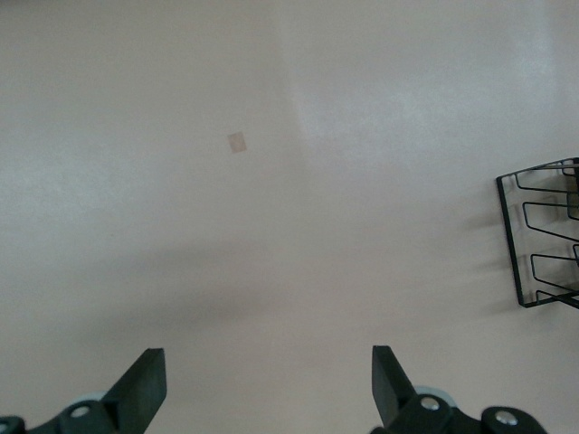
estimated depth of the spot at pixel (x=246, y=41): 0.533 metres.
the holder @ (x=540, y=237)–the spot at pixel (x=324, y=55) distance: 0.461 metres.
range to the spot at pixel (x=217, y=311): 0.584 metres.
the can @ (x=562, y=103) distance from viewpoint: No can in view.
